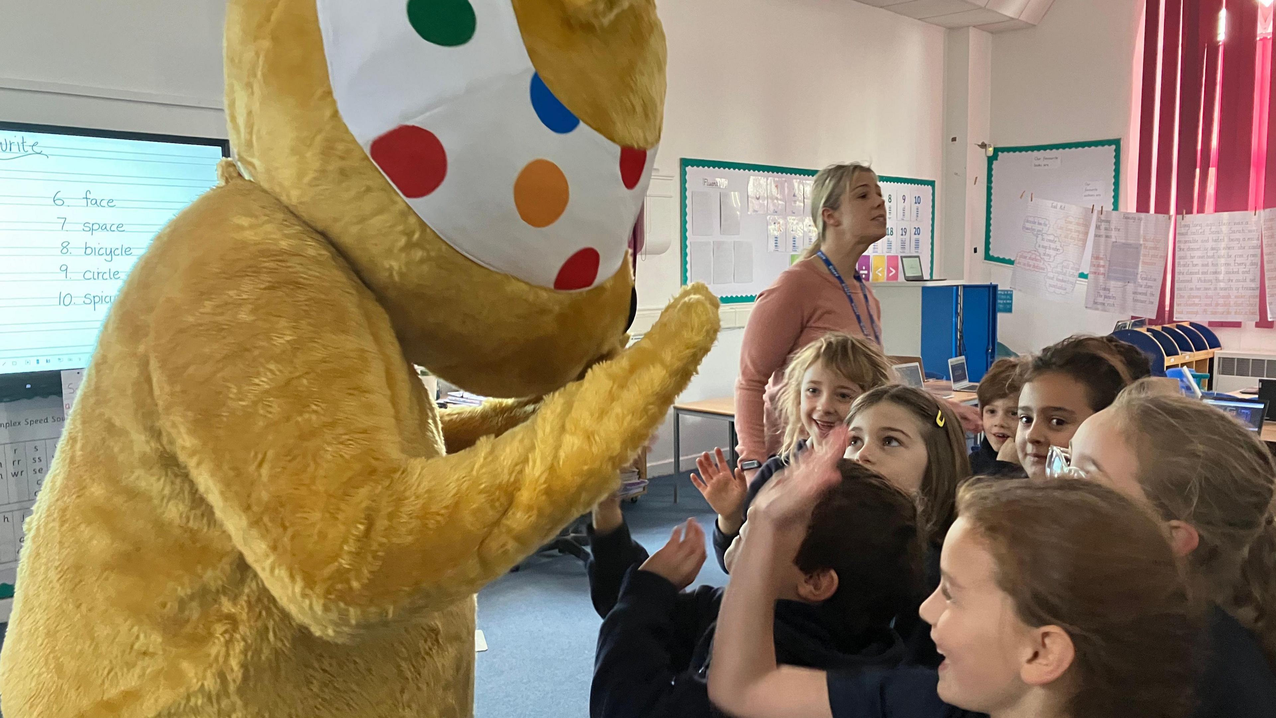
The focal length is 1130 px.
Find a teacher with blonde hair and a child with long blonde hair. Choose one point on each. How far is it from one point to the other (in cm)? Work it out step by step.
Teacher with blonde hair: at (812, 303), depth ≈ 266.7 cm
Child with long blonde hair: at (804, 422), depth ≈ 253.8 cm
Difference across the image ≈ 27.6 cm
Depth difference = 266.7 − 253.8 = 12.9 cm
Distance = √(difference across the image² + depth difference²) = √(27.6² + 12.9²) = 30.5 cm
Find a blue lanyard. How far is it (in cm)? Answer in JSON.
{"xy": [853, 298], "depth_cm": 272.7}
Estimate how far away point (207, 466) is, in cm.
136.8
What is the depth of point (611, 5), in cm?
141.3
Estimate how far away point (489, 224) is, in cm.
141.3
